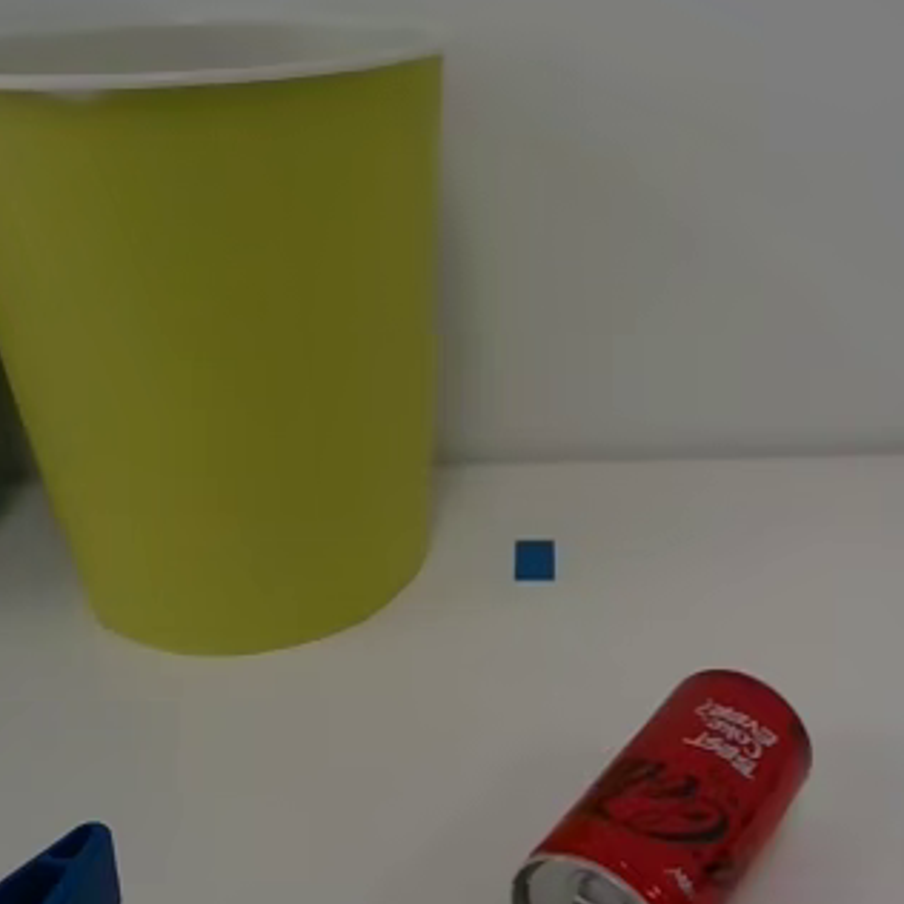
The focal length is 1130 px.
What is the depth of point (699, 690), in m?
0.360
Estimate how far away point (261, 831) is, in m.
0.380
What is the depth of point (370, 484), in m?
0.464
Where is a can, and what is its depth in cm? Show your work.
Location: (636, 876)
Endpoints: (592, 787), (737, 880)
Size in the image = sqrt((737 - 592)^2 + (880 - 787)^2) = 172 px
Real size ≈ 4.8 cm
Depth = focal length * real size / size in the image = 1130 * 4.8 / 172 = 31.5 cm
